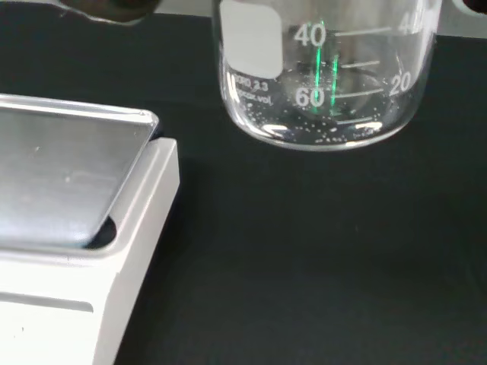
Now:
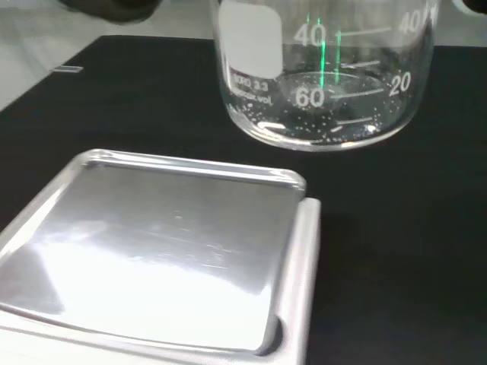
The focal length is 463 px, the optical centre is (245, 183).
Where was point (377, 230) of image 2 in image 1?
[234, 173]
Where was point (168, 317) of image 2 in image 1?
[13, 222]
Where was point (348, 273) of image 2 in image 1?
[202, 206]
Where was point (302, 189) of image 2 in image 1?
[154, 126]
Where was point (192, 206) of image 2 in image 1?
[52, 141]
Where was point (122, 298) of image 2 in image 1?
out of view
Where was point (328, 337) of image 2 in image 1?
[176, 253]
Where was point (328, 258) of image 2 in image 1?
[188, 195]
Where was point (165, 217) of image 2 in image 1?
[24, 150]
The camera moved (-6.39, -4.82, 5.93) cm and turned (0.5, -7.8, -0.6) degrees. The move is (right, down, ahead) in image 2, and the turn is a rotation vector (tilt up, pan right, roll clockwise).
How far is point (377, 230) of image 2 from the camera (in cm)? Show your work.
Same point in image 1: (234, 173)
Lens distortion: small
Without the rotation = (234, 173) rotated by (-0.5, 7.8, 0.6) degrees = (297, 177)
Shift in x = 297 - 377 = -80 px
Pixels from centre = 297 - 245 = 52 px
Depth = (focal length * move right - pixels from centre * move ahead) / shift = (463 * (-6.39) - 52 * 5.93) / (-80) = (-2958.57 - 308.36) / (-80) = -3266.93 / (-80) = 40.8 cm
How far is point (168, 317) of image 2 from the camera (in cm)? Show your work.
Same point in image 1: (13, 222)
Lens distortion: small
Without the rotation = (13, 222) rotated by (-0.5, 7.8, 0.6) degrees = (87, 222)
Shift in y = 222 - 317 = -95 px
Pixels from centre = 222 - 183 = 39 px
Depth = (focal length * move down - pixels from centre * move ahead) / shift = (463 * (-4.82) - 39 * 5.93) / (-95) = (-2231.66 - 231.27) / (-95) = -2462.93 / (-95) = 25.9 cm
